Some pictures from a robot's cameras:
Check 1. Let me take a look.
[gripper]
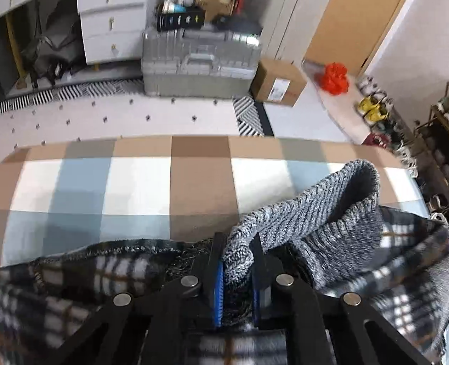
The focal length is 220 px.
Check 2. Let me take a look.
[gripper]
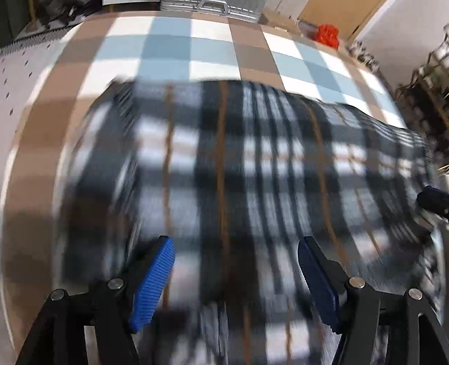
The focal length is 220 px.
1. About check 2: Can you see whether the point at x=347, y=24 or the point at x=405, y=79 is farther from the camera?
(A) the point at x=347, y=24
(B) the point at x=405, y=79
A
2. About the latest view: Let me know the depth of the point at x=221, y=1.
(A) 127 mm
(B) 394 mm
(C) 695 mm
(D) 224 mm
C
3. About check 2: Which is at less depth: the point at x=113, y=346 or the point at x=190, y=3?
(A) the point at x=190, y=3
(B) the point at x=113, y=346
B
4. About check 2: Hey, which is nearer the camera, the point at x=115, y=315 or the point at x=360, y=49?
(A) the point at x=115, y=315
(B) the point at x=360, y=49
A
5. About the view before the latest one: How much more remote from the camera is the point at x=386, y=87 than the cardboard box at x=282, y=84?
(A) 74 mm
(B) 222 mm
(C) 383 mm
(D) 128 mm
C
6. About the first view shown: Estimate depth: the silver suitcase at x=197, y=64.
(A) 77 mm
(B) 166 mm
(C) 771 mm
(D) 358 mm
C
